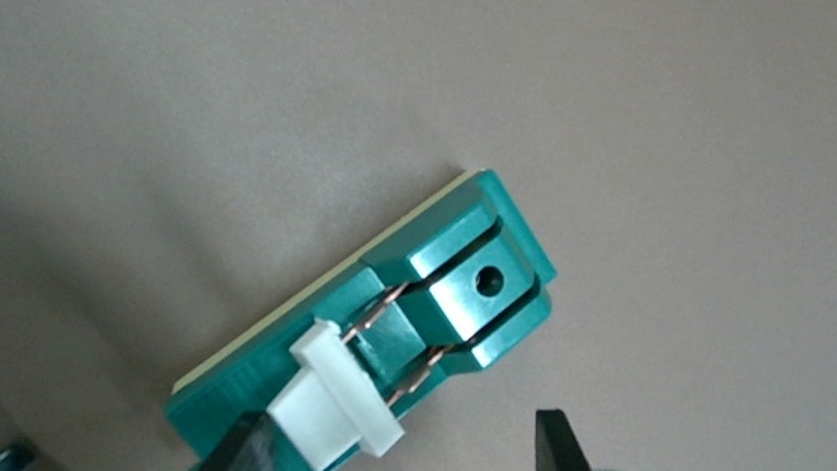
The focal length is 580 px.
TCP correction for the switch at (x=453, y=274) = 1.4 cm to the right / 4.8 cm up
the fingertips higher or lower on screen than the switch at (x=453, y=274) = lower
